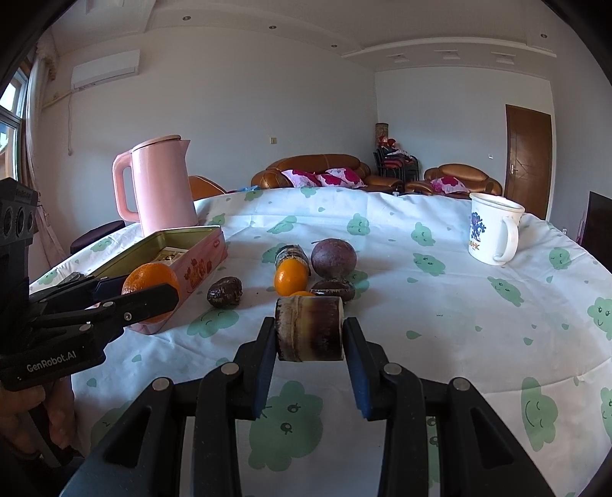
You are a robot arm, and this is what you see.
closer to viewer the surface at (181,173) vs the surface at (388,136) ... surface at (181,173)
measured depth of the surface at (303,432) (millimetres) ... 114
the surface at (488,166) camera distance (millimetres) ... 2791
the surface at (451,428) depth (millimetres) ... 49
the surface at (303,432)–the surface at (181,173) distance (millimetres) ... 502
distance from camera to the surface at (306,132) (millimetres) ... 3056
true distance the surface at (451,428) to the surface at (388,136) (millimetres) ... 4932
